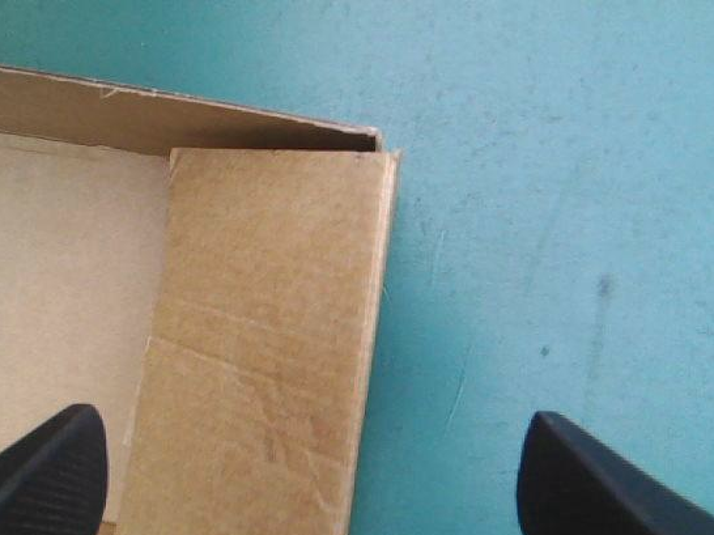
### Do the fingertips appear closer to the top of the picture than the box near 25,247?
No.

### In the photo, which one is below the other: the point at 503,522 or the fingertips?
The point at 503,522.

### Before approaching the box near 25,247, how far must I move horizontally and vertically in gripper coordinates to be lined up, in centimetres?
Left by 13.7 cm, down by 2.1 cm.

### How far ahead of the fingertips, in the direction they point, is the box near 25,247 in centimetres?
19.5 cm.

